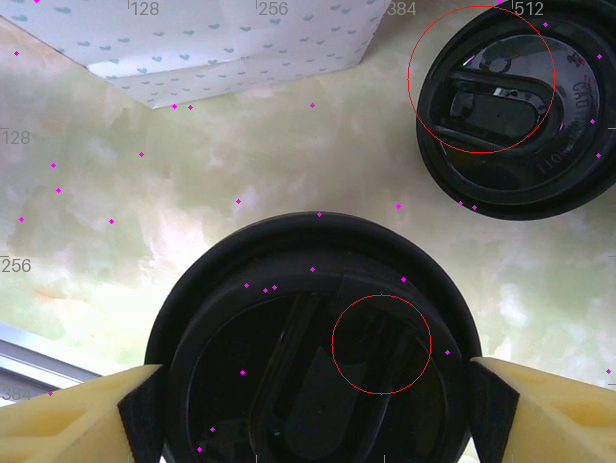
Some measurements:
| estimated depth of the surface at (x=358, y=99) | 7.8 inches. |
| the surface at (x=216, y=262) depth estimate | 3.7 inches. |
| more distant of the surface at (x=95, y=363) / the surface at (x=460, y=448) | The surface at (x=95, y=363). |
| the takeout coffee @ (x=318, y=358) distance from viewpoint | 3.4 inches. |
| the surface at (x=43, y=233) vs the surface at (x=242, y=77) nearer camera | The surface at (x=242, y=77). |
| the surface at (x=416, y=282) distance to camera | 3.9 inches. |
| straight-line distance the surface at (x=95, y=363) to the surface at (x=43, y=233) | 3.0 inches. |
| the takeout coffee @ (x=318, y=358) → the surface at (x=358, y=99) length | 6.0 inches. |
